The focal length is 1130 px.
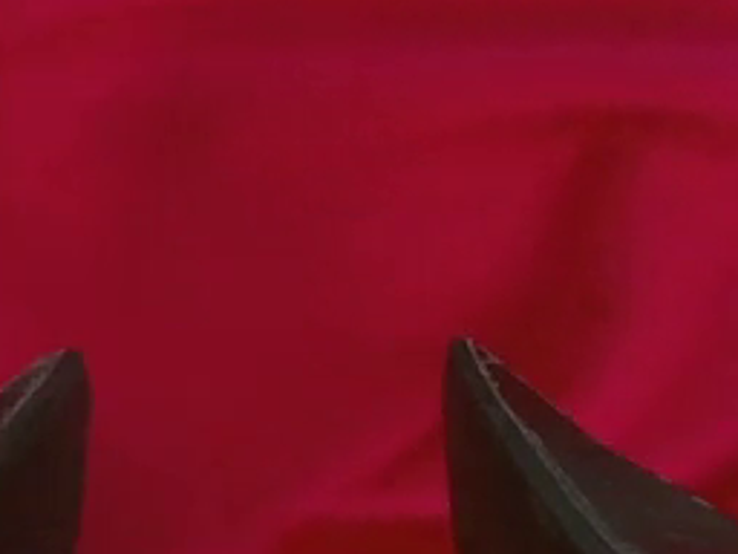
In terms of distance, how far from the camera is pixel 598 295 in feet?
0.703

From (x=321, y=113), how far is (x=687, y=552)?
12.8 centimetres

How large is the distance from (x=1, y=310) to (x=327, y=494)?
68mm

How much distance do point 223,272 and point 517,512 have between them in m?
0.105

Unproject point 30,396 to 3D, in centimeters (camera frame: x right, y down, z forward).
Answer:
(-3.7, 1.3, 12.2)

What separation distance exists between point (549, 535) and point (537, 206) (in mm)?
120

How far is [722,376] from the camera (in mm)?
222

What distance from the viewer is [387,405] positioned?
0.690ft

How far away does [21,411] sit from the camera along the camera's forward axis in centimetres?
11.6

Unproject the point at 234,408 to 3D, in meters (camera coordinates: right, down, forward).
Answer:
(-0.025, 0.024, 0.206)

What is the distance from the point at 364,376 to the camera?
0.209 meters

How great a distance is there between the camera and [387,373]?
0.687 feet

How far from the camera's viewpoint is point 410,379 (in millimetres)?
211

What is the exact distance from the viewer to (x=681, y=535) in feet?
0.293

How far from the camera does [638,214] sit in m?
0.213

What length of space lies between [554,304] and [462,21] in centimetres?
5.5

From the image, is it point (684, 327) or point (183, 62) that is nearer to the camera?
point (183, 62)

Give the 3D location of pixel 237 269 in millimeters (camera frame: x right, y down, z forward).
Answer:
(-24, -1, 202)

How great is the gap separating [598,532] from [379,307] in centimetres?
11.9
